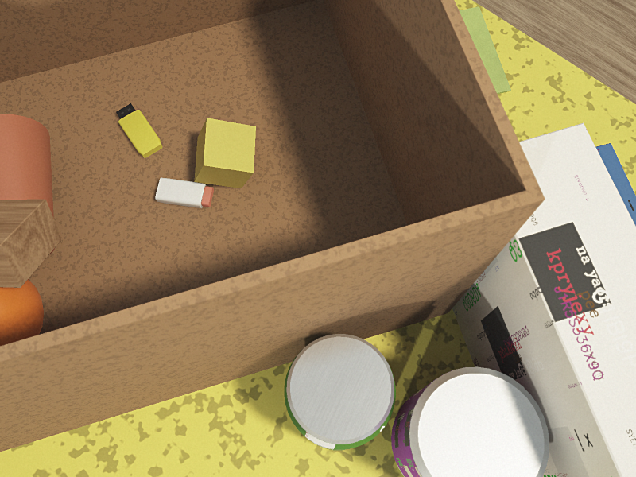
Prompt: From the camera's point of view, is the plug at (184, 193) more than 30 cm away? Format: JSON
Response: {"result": true}

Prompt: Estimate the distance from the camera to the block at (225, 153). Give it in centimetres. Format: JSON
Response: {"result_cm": 46.0}

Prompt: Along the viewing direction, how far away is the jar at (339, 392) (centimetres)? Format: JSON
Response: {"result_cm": 34.8}

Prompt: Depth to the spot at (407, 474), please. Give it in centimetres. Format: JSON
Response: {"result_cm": 39.6}

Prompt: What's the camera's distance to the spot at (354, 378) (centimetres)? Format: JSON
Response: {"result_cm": 35.0}

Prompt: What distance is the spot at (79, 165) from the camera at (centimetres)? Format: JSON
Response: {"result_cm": 50.6}

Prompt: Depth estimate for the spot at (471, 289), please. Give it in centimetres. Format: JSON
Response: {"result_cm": 40.7}

